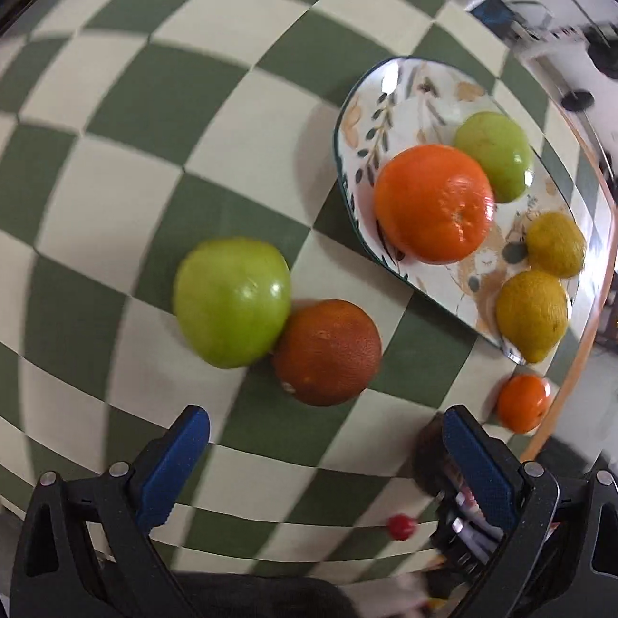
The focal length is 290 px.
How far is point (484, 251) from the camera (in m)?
0.175
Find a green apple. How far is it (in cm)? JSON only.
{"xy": [230, 284], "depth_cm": 9.9}
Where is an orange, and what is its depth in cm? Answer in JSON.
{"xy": [434, 198], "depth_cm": 11.0}
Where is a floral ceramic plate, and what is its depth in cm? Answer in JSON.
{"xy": [405, 103], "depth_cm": 12.6}
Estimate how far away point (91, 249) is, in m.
0.113
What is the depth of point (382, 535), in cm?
24.7
